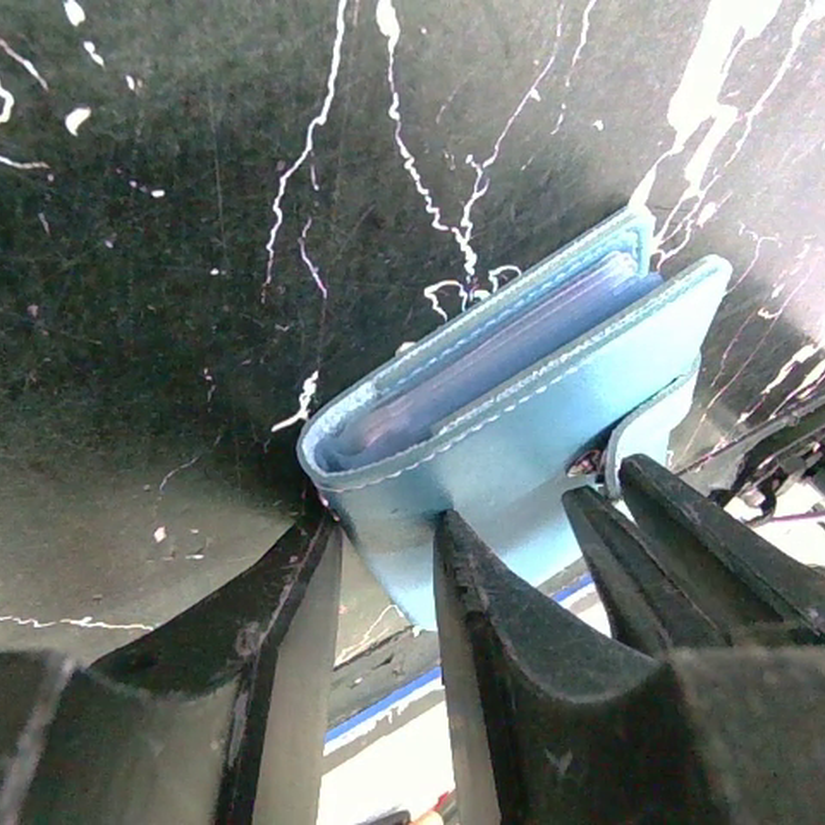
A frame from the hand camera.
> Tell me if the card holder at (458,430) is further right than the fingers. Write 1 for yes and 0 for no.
1
